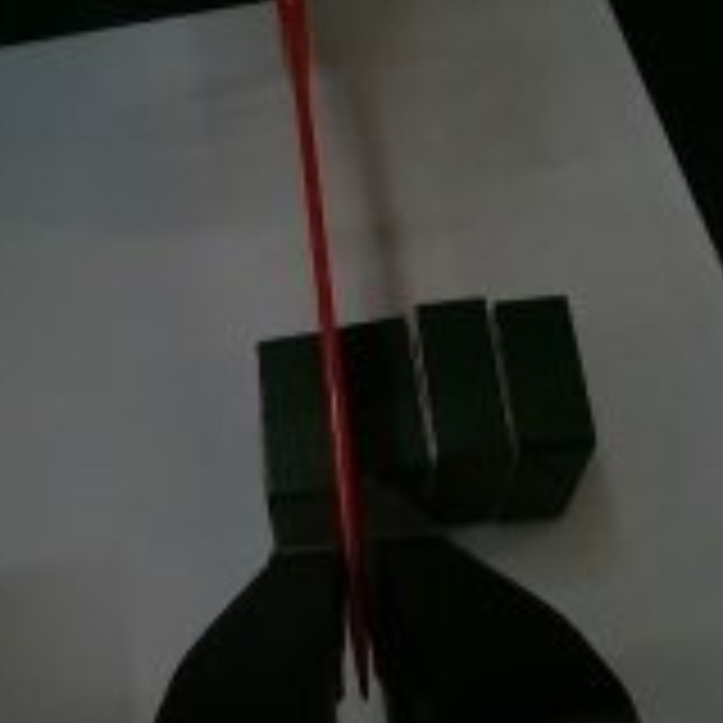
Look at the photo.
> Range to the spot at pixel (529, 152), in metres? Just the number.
0.247
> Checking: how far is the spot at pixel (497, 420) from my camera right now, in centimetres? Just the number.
16.3
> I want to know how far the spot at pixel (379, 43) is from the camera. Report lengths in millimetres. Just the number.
270
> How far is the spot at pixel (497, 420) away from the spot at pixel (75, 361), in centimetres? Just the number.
13.0
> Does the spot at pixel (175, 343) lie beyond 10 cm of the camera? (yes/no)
Yes
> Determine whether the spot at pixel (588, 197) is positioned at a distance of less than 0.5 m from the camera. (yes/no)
Yes
